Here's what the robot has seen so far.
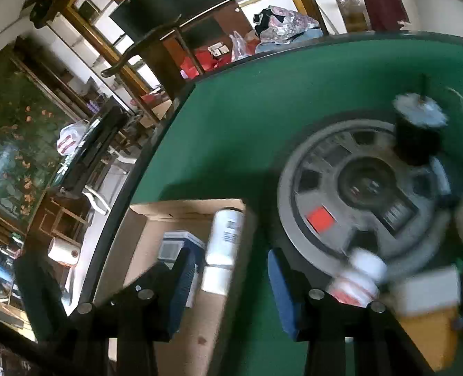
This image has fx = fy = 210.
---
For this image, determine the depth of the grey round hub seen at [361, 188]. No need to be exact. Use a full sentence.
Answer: From where the picture was taken, the grey round hub seen at [361, 188] is about 7 in away.
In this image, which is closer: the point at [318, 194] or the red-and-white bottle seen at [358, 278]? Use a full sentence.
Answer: Of the point at [318, 194] and the red-and-white bottle seen at [358, 278], the camera is closer to the red-and-white bottle seen at [358, 278].
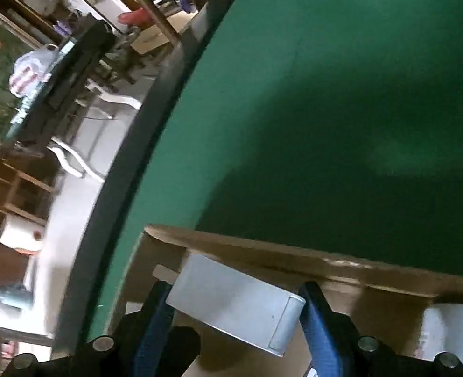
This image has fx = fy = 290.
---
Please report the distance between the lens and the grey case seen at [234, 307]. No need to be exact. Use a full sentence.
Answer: In this image, the depth of the grey case seen at [234, 307] is roughly 4 in.
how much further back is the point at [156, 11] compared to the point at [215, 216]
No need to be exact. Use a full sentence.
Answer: The distance from the camera to the point at [156, 11] exceeds that to the point at [215, 216] by 17 in.
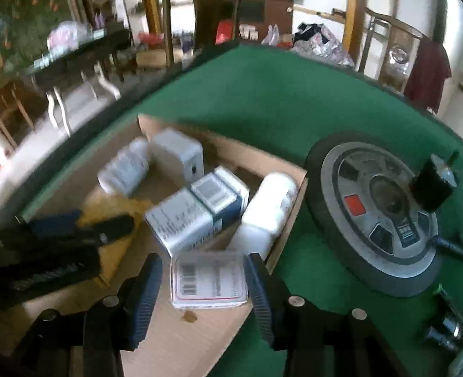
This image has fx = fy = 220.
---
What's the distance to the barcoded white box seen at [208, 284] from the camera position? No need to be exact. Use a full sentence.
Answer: Measured from the camera, the barcoded white box seen at [208, 284] is 4 in away.
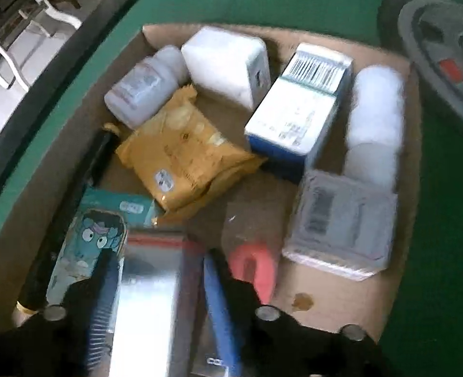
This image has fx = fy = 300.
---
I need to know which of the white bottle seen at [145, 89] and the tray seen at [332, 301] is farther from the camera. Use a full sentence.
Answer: Checking the white bottle seen at [145, 89] against the tray seen at [332, 301], the farther from the camera turns out to be the white bottle.
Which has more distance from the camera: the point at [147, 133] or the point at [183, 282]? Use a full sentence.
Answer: In terms of distance to the camera, between the point at [183, 282] and the point at [147, 133] the larger belongs to the point at [147, 133].
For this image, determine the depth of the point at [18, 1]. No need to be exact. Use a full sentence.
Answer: The range from the camera to the point at [18, 1] is 36 in.
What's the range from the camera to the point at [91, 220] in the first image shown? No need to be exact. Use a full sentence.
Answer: From the lens, the point at [91, 220] in the first image shown is about 82 in away.
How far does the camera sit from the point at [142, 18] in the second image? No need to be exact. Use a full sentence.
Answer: The range from the camera to the point at [142, 18] in the second image is 74 in.
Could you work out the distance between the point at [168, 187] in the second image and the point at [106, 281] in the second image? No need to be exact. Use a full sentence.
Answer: A straight line from the point at [168, 187] in the second image to the point at [106, 281] in the second image would be 4 in long.
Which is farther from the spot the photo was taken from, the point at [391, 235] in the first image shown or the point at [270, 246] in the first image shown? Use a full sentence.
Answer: Of the point at [391, 235] in the first image shown and the point at [270, 246] in the first image shown, the one sitting further away is the point at [270, 246] in the first image shown.
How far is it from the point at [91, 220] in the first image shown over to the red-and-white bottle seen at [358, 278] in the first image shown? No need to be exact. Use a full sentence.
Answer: As the crow flies, the point at [91, 220] in the first image shown to the red-and-white bottle seen at [358, 278] in the first image shown is 104 in.
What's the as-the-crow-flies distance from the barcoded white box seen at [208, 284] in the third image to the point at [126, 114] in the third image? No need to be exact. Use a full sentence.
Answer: A string stretched from the barcoded white box seen at [208, 284] in the third image to the point at [126, 114] in the third image would measure 11 in.
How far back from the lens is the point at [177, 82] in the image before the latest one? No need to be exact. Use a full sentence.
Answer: The depth at the point at [177, 82] in the image before the latest one is 14 in.
